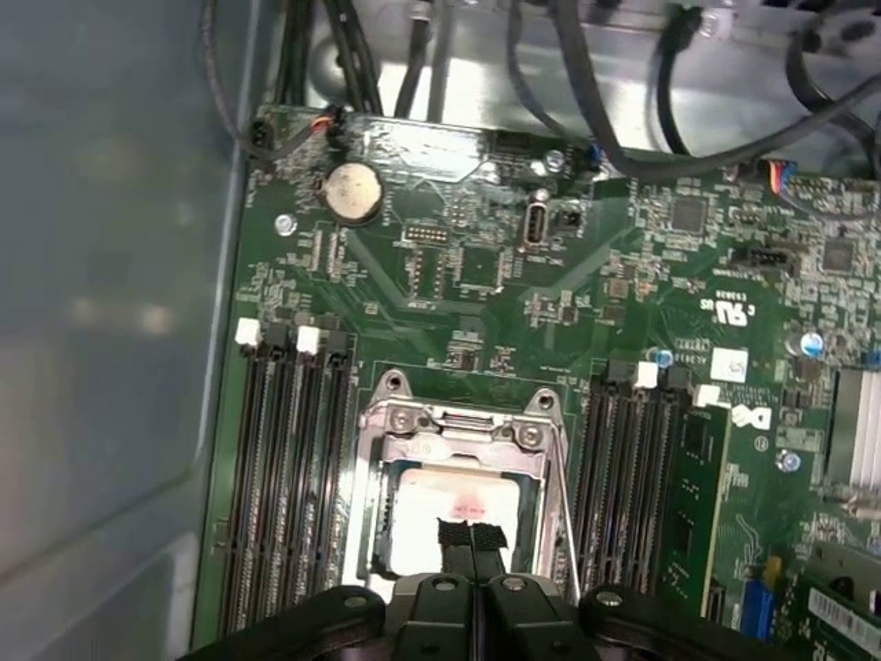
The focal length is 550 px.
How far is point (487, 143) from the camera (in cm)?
20.1
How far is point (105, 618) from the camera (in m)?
0.15
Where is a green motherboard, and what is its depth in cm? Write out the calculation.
Position in the image: (690, 316)
Opposite edges: (224, 374), (829, 440)
Apparent span = sqrt((829 - 224)^2 + (440 - 374)^2) = 609 px
Physical span ≈ 22.6 cm
Distance from the camera = focal length * physical span / apparent span = 550 * 22.6 / 609 = 20.4 cm
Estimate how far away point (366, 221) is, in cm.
19.9
